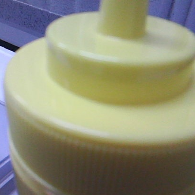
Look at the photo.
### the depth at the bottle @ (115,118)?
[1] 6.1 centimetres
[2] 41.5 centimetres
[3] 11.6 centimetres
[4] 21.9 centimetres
[1] 6.1 centimetres

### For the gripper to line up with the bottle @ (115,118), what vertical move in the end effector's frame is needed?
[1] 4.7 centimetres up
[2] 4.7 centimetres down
[1] 4.7 centimetres up

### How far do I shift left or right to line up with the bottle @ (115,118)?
0.8 centimetres to the right

